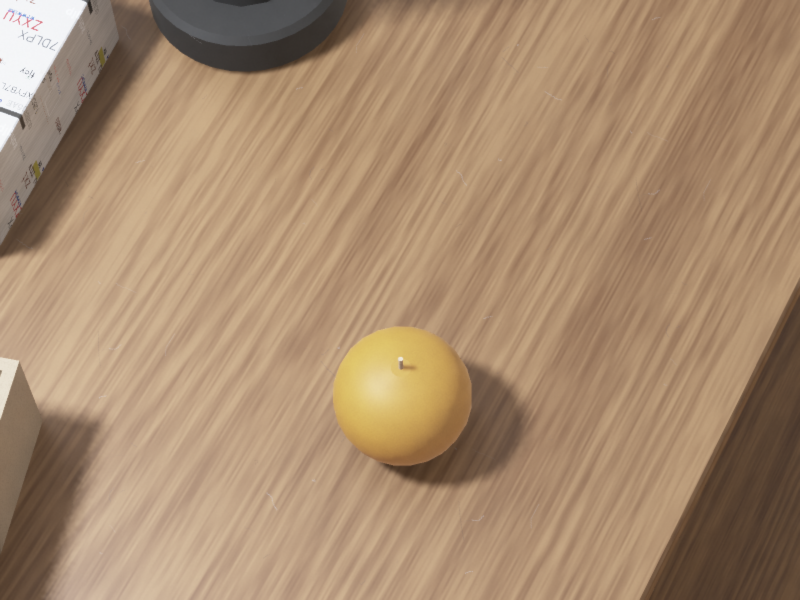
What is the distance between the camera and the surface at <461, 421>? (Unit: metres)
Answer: 1.19 meters
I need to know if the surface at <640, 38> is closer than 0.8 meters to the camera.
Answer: no
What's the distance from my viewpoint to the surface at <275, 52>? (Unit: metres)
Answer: 1.33 meters
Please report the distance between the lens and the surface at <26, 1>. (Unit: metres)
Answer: 1.29 meters
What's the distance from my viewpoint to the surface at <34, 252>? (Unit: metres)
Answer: 1.29 meters
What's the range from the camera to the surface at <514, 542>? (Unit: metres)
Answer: 1.20 meters
